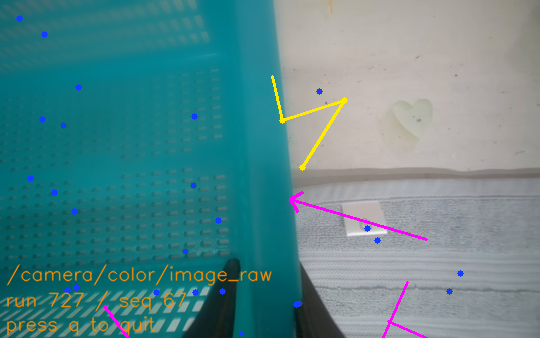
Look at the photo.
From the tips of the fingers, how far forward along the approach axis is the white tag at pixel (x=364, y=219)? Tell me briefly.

Roughly 6.2 centimeters ahead of the tips.

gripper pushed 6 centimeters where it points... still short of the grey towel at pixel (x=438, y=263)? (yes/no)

No.

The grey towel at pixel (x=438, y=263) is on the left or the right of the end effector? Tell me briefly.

Looks like right.

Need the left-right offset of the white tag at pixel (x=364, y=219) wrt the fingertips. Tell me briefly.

Close to 8.8 centimeters to the right.

